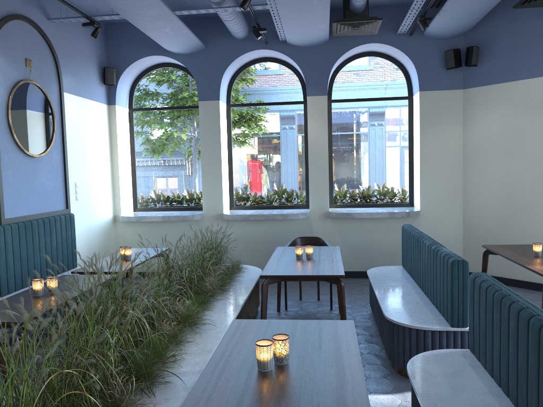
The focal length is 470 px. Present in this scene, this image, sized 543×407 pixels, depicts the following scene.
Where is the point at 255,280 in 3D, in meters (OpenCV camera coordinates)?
(-0.17, 0.81, 4.94)

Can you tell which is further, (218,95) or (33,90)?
(218,95)

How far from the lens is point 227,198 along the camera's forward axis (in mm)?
7401

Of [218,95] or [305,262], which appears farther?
[218,95]

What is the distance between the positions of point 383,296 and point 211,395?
2748mm

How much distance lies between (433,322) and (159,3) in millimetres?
4168

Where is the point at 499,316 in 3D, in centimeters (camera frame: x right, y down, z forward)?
(119, 59, 245)

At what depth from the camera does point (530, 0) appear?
515 cm

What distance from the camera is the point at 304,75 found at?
682 cm

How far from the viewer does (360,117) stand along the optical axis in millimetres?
7265

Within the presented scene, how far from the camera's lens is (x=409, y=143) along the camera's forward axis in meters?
7.19

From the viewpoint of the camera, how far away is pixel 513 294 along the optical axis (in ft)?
7.96

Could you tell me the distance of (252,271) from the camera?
5.38 meters

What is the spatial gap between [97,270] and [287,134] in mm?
5158

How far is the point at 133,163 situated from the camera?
7703 mm

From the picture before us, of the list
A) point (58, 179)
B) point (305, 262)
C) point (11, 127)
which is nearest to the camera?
point (305, 262)

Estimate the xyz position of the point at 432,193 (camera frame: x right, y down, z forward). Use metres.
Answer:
(2.32, -0.15, 6.74)

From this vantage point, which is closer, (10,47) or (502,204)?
(10,47)

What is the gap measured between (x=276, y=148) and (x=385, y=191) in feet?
6.02

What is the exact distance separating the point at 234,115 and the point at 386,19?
2.66 metres

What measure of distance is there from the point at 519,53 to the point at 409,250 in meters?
3.08

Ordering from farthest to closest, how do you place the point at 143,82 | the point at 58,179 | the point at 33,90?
the point at 143,82 → the point at 58,179 → the point at 33,90

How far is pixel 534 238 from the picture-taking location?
598 cm
